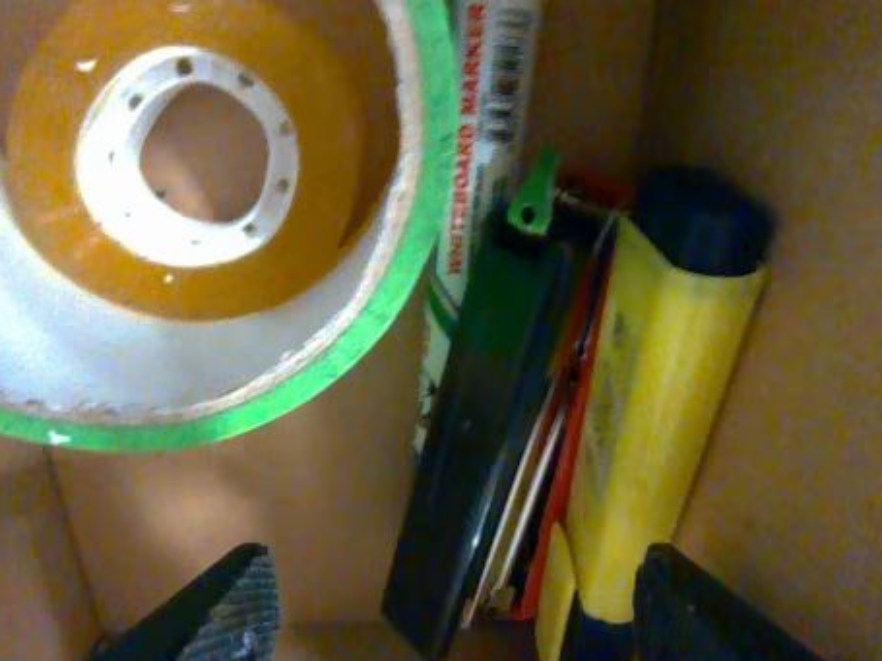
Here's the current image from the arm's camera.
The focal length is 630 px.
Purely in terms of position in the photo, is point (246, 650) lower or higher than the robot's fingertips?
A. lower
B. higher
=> A. lower
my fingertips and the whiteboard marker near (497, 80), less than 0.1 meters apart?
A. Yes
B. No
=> A. Yes
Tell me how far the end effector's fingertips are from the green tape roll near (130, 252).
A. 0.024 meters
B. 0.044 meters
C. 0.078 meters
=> C. 0.078 meters
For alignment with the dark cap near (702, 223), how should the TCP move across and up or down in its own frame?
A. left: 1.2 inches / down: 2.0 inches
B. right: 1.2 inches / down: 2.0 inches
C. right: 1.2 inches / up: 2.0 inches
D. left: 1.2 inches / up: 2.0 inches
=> C. right: 1.2 inches / up: 2.0 inches
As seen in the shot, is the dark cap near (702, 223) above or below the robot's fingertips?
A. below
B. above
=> B. above
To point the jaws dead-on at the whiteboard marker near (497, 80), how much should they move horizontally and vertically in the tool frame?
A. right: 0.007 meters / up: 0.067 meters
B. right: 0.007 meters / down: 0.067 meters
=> A. right: 0.007 meters / up: 0.067 meters
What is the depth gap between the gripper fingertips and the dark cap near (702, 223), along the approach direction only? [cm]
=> 0.9 centimeters.
